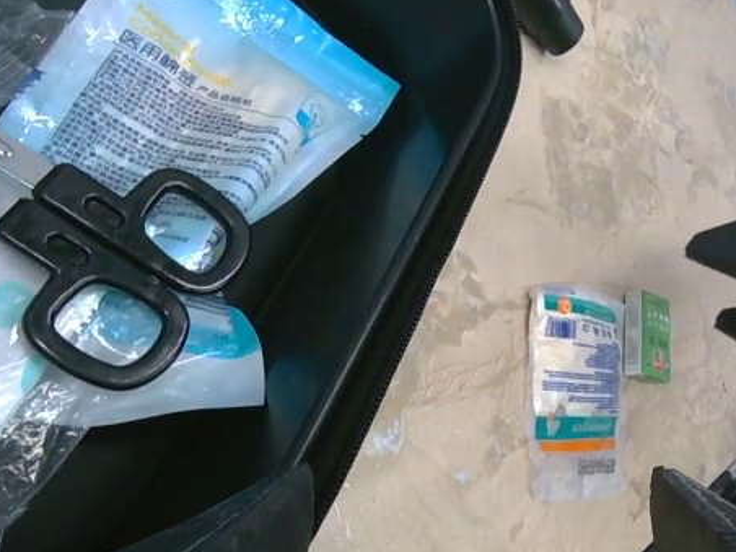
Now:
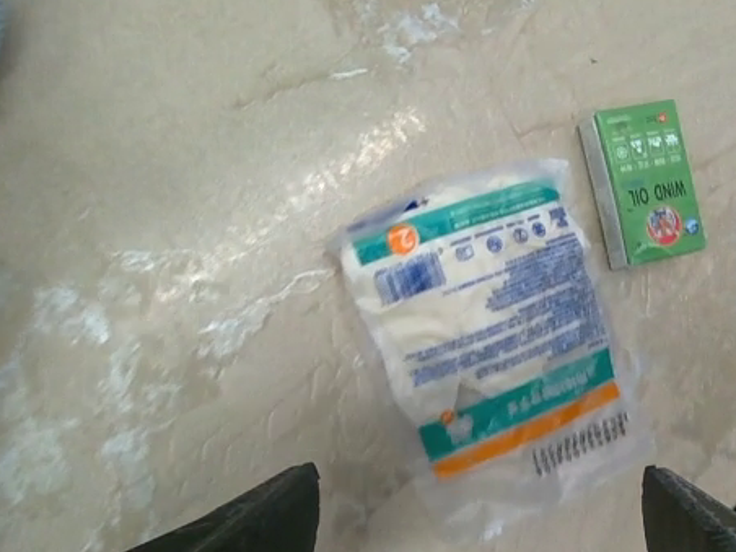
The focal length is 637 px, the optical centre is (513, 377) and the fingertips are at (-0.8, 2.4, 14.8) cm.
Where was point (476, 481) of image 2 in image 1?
[552, 462]
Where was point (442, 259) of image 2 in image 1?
[577, 325]
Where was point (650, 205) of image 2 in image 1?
[654, 347]
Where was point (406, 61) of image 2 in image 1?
[571, 221]
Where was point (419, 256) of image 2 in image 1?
[568, 318]
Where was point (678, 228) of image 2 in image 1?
[662, 365]
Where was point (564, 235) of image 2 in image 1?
[616, 343]
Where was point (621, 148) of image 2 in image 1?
[649, 312]
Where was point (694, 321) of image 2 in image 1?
[647, 424]
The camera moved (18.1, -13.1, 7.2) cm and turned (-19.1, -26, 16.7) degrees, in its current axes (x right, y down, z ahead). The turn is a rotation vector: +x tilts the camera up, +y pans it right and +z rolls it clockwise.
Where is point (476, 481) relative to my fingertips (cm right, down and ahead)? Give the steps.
Same point in image 1: (552, 462)
Lens distortion: small
With the camera's turn undone = (552, 462) rotated by (19.1, 26, -16.7) degrees = (869, 177)
Shift in x = 869 − 476 = 393 px
Pixels from centre = 869 − 513 = 356 px
Depth = (focal length × move right − pixels from centre × move ahead) ÷ shift = (637 × 18.1 − 356 × 7.2) ÷ 393 = (11529.7 − 2563.2) ÷ 393 = 8966.5 ÷ 393 = 22.8 cm
Right of the camera = (x − centre x) × depth ÷ focal length = (476 − 513) × 22.8 ÷ 637 = -1.3 cm
Down from the camera = (y − centre y) × depth ÷ focal length = (481 − 377) × 22.8 ÷ 637 = 3.7 cm
From the fingertips = (right, down, depth) − fingertips = (-1.3, 3.7, 22.8) − (-0.8, 2.4, 14.8) = (-0.5, 1.3, 8.0) cm
Would the fingertips close on that exact spot? no
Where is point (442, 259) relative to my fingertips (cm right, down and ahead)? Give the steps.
Same point in image 1: (577, 325)
Lens distortion: small
With the camera's turn undone = (577, 325) rotated by (19.1, 26, -16.7) degrees = (869, -7)
Shift in x = 869 − 442 = 427 px
Pixels from centre = 869 − 513 = 356 px
Depth = (focal length × move right − pixels from centre × move ahead) ÷ shift = (637 × 18.1 − 356 × 7.2) ÷ 427 = (11529.7 − 2563.2) ÷ 427 = 8966.5 ÷ 427 = 21.0 cm
Right of the camera = (x − centre x) × depth ÷ focal length = (442 − 513) × 21.0 ÷ 637 = -2.3 cm
Down from the camera = (y − centre y) × depth ÷ focal length = (259 − 377) × 21.0 ÷ 637 = -3.9 cm
From the fingertips = (right, down, depth) − fingertips = (-2.3, -3.9, 21.0) − (-0.8, 2.4, 14.8) = (-1.5, -6.3, 6.2) cm
Would the fingertips close on that exact spot? no
